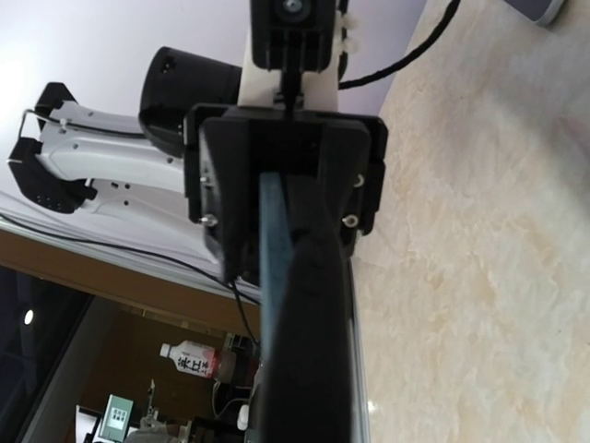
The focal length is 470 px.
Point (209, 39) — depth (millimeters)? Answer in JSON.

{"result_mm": 680}

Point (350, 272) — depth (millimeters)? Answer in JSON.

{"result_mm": 593}

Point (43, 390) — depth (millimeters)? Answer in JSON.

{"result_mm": 5241}

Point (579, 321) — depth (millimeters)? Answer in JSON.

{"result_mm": 201}

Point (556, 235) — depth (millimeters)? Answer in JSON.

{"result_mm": 236}

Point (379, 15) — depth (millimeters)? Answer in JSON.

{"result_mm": 636}

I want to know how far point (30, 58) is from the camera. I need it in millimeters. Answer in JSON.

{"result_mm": 699}

